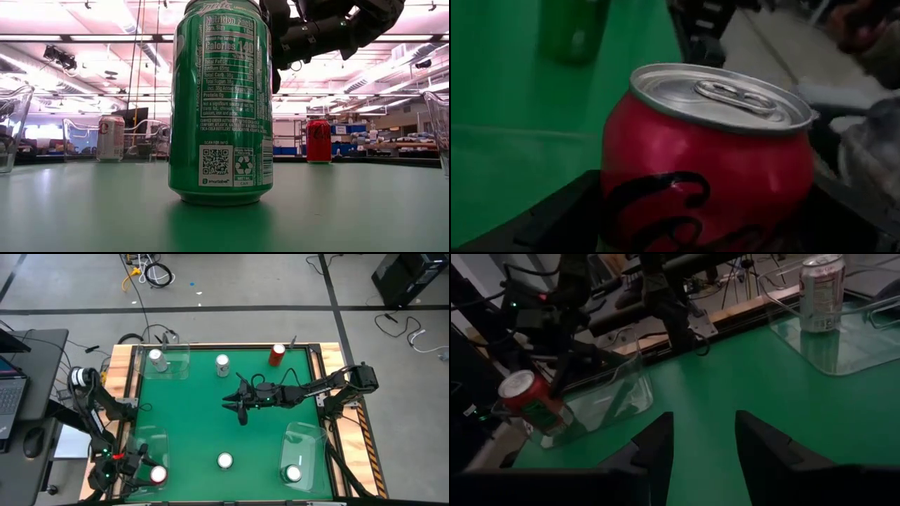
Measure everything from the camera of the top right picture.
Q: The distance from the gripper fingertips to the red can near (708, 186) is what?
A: ~3.4 cm
